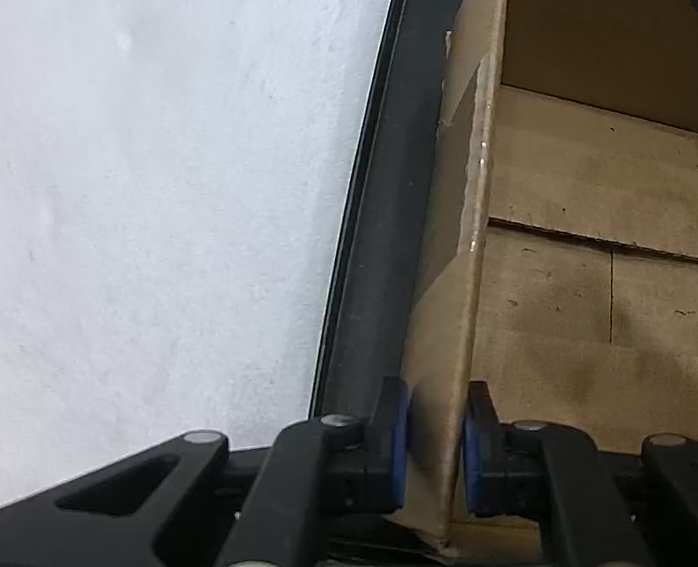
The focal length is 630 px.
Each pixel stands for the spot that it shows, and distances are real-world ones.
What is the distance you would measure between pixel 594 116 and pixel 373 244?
0.115m

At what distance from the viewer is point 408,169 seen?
24.7 cm

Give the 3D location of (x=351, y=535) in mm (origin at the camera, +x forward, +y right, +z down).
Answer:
(193, -1, 82)

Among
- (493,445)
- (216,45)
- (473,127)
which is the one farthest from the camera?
(216,45)

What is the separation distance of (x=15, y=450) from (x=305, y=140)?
167mm

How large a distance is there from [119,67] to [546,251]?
0.664 feet

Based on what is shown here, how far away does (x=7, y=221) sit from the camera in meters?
0.231

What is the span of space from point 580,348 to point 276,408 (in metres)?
0.111

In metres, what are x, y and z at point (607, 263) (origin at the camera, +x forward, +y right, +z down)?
(0.237, 0.104, -0.007)

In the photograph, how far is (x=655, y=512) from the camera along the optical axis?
0.080 metres

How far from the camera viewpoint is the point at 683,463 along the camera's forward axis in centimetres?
8.2

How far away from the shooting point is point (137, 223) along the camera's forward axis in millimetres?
234

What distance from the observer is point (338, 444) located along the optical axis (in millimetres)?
103

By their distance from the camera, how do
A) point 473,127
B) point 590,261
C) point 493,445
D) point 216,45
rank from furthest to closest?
point 216,45
point 590,261
point 473,127
point 493,445

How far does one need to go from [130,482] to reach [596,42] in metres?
0.223

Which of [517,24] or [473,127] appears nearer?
[473,127]

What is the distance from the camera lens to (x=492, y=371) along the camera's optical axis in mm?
214

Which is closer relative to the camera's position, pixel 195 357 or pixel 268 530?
pixel 268 530

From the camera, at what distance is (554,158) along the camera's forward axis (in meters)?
0.244

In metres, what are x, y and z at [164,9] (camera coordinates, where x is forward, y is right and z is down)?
(0.272, -0.092, -0.129)

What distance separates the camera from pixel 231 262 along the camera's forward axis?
9.09 inches

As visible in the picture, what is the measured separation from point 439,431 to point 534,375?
10.0cm

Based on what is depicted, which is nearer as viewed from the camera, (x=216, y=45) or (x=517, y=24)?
(x=517, y=24)
